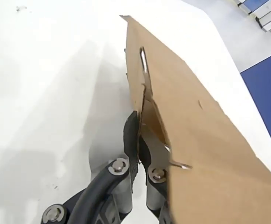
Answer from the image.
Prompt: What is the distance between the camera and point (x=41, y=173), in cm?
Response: 14.7cm

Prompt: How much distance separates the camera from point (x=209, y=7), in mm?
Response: 3300mm

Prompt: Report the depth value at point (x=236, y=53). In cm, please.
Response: 329.4cm

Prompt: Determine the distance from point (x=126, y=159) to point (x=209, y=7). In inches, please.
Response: 157.2in

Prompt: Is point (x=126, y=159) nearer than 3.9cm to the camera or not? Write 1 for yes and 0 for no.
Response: 0

